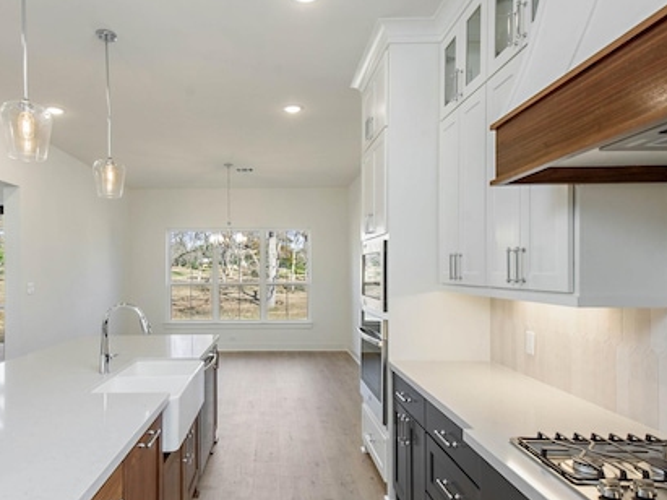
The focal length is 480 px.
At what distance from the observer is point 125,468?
1479 millimetres

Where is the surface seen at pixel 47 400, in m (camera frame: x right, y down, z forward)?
(-1.20, 0.63, 1.86)

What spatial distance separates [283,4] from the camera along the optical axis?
2.70 metres

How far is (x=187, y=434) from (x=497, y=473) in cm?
158

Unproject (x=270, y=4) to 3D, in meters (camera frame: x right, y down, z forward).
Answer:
(-0.36, -1.34, 2.69)

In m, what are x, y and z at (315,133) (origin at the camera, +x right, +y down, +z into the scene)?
(-0.22, -1.23, 5.26)

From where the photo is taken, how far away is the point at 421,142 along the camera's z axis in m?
3.04

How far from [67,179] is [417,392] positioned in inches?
207

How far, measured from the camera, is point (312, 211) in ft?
28.2

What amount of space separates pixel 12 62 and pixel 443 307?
3369 millimetres

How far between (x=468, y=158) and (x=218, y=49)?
176 cm

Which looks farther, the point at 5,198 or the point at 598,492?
the point at 5,198

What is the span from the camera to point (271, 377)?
6402 mm

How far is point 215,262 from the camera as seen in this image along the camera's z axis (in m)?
8.47

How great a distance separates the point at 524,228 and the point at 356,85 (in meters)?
2.17

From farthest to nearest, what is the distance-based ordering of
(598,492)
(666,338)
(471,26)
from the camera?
(471,26) > (666,338) > (598,492)

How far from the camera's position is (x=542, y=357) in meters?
2.49

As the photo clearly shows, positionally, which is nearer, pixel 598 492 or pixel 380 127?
pixel 598 492

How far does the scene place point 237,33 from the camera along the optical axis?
2977 millimetres

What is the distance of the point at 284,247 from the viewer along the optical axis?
857 centimetres

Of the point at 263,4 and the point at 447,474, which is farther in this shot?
the point at 263,4

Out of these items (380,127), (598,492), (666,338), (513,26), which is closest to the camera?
(598,492)

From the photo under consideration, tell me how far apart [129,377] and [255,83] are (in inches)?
94.3
